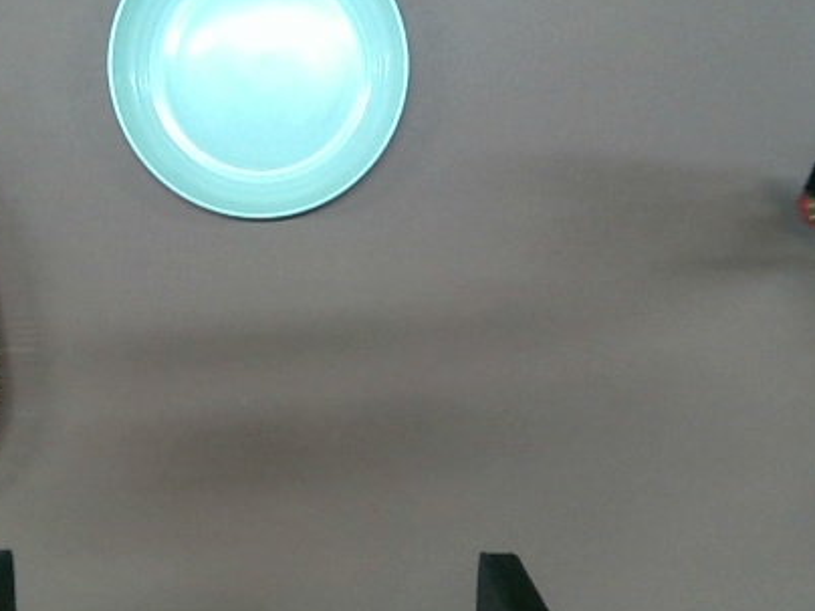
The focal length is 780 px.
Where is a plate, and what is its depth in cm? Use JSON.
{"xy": [259, 51], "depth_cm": 52.9}
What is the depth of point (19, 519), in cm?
59.2
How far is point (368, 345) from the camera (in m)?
0.569
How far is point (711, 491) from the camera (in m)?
0.587
